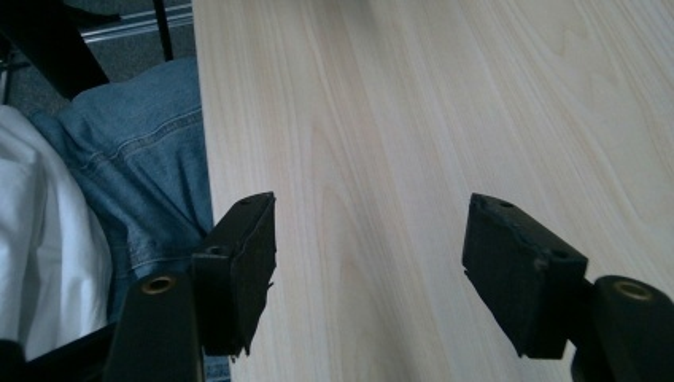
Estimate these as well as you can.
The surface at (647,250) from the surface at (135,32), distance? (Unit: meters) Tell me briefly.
A string stretched from the surface at (647,250) to the surface at (135,32) would measure 1.323m.

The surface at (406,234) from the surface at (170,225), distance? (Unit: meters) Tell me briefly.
A string stretched from the surface at (406,234) to the surface at (170,225) would measure 0.229m.

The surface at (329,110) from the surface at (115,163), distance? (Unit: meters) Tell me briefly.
A string stretched from the surface at (329,110) to the surface at (115,163) would measure 0.223m.

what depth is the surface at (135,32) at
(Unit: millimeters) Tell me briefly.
Along the camera's viewing axis, the surface at (135,32) is 1089mm out.

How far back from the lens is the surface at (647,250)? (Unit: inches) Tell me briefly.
In camera coordinates, the surface at (647,250) has a depth of 7.0in.

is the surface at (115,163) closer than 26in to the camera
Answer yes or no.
yes

